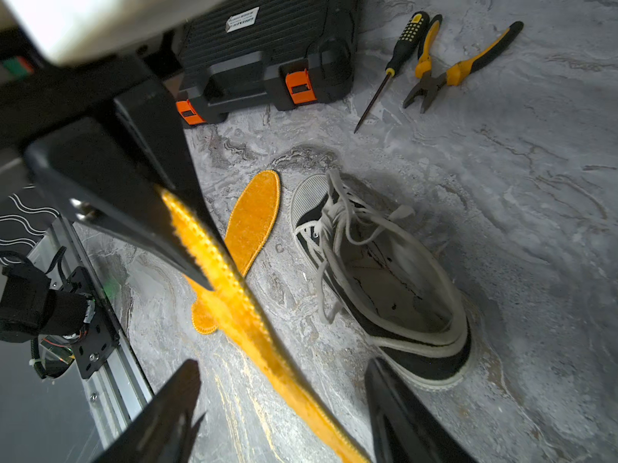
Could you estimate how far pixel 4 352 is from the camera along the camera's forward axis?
1.466 ft

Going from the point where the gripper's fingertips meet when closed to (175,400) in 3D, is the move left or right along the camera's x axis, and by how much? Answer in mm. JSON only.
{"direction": "left", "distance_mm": 30}

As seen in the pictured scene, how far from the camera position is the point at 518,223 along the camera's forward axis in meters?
0.281

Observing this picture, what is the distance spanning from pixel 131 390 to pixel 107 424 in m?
0.048

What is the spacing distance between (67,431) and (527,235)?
0.624 m

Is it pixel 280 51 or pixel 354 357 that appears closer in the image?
pixel 354 357

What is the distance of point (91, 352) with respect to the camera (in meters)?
0.375

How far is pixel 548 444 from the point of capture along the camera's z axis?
0.221 metres

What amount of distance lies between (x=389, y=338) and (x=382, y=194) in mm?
174

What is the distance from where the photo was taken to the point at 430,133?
34.6 cm

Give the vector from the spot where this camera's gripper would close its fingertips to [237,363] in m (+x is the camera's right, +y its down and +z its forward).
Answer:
(-0.080, 0.101, 0.218)

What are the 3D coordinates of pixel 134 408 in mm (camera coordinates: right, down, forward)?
(-234, 221, 330)

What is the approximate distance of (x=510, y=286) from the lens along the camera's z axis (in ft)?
0.866

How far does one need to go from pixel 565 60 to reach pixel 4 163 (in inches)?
19.38

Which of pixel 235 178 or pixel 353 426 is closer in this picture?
pixel 353 426

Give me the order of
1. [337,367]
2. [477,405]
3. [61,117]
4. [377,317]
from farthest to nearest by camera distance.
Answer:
[337,367] > [477,405] > [377,317] > [61,117]

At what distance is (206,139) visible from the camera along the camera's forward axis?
1.601 feet

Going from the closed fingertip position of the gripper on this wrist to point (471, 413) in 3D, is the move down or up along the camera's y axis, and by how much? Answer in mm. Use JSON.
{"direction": "down", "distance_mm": 96}

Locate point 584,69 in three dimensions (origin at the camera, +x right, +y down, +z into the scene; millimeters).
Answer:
(304, -168, 316)

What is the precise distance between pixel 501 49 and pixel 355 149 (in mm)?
209

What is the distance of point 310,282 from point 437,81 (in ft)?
0.969

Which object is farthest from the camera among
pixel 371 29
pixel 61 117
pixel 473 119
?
pixel 371 29

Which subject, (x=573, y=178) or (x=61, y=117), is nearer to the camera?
(x=61, y=117)

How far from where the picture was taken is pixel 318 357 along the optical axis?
11.41 inches

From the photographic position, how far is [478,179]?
1.010ft

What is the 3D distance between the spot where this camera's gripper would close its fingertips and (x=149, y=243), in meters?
0.075

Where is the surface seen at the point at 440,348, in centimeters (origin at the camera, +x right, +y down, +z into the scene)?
(9.2, 7.8, 19.6)
